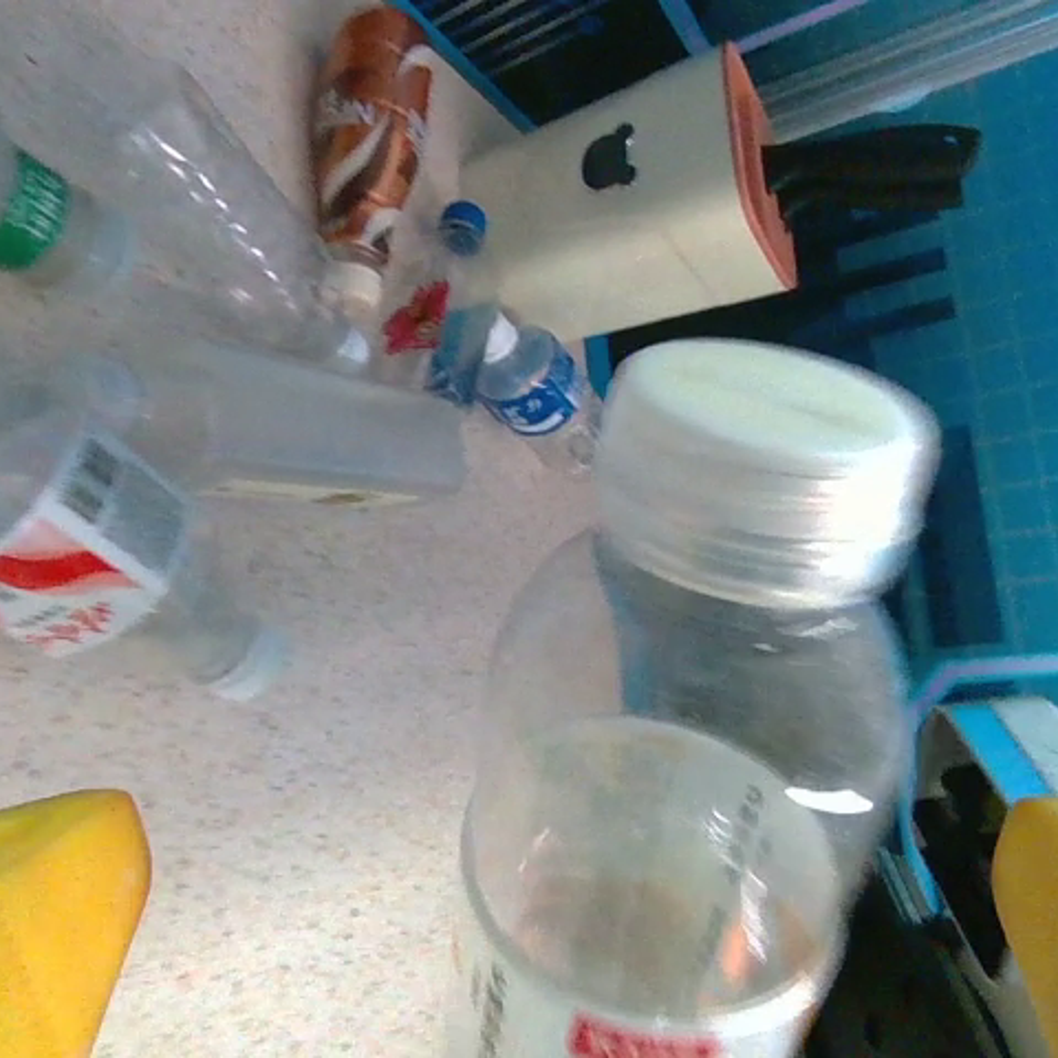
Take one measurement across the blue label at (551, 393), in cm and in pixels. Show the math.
True size ≈ 5.6 cm
Endpoints: (508, 424), (577, 376)
Size in the image = √((577 - 508)² + (424 - 376)²) = 84 px
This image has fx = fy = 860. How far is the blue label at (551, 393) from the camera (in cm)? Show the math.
Distance = focal length × true size / size in the image = 860 × 5.6 / 84 = 57.3 cm
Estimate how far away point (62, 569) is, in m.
0.252
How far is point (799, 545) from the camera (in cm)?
10.5
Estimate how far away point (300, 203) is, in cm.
45.8
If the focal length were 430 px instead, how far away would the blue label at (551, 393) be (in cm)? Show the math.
Distance = focal length × true size / size in the image = 430 × 5.6 / 84 = 28.7 cm
